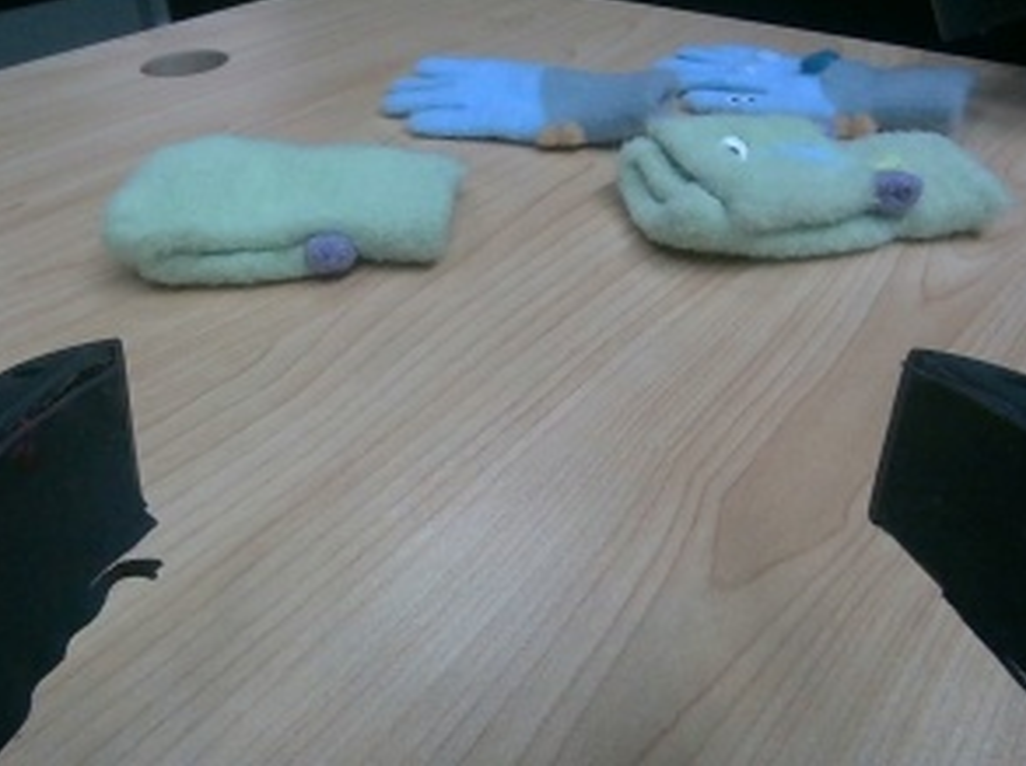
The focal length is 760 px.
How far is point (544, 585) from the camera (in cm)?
14.9
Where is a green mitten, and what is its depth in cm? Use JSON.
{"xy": [239, 211], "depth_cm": 23.9}
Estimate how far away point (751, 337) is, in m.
0.209
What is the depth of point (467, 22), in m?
0.478
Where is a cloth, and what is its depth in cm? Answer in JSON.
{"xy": [544, 106], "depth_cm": 32.5}
